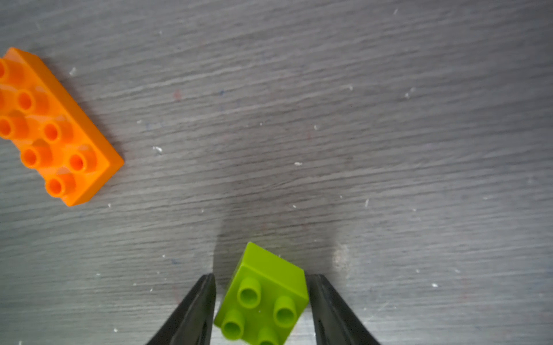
### what's the side-to-side gap from the fingers to the lime green square brick at pixel 263,299
Reply in plain English.
Roughly 0.1 inches left for the lime green square brick at pixel 263,299.

